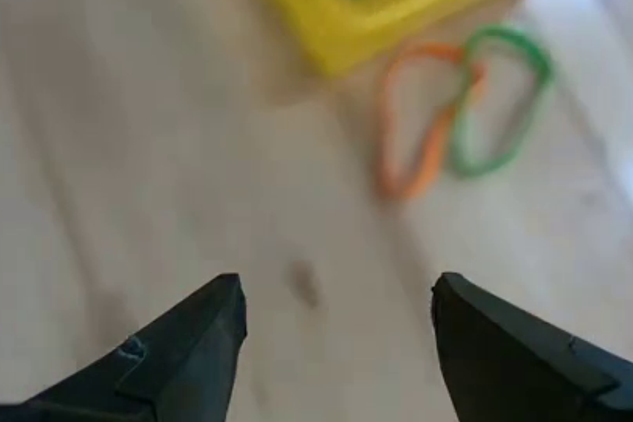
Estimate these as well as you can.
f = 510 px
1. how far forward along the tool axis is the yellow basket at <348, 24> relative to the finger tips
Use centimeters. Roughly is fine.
6
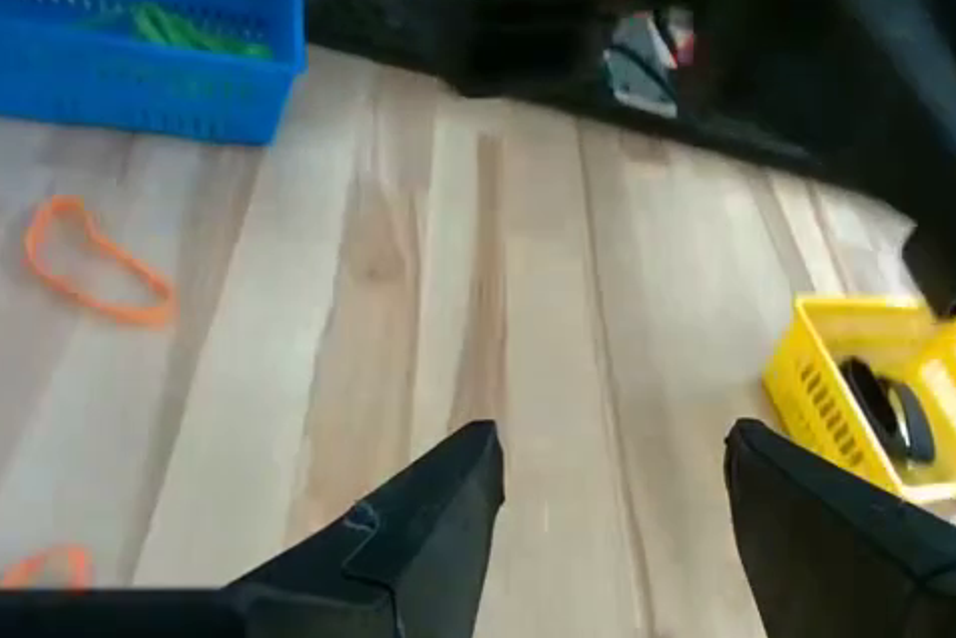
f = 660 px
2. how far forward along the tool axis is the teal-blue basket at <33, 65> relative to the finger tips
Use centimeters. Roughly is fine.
20
